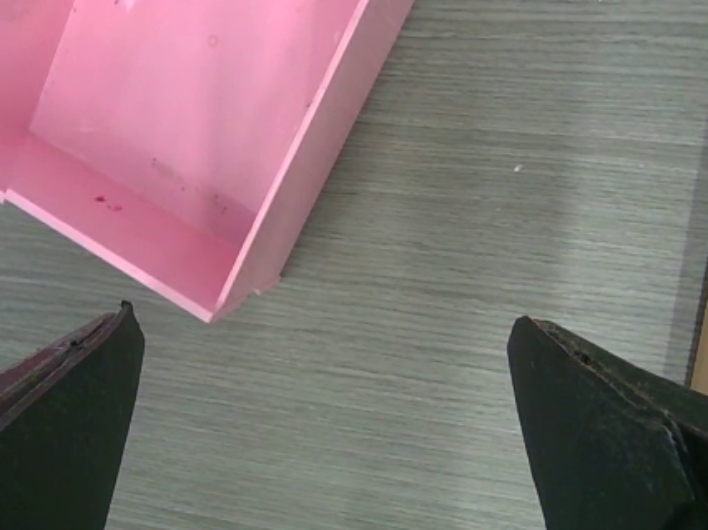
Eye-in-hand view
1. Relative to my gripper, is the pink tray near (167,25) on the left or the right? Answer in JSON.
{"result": "left"}
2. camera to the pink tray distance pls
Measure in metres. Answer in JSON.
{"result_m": 0.291}
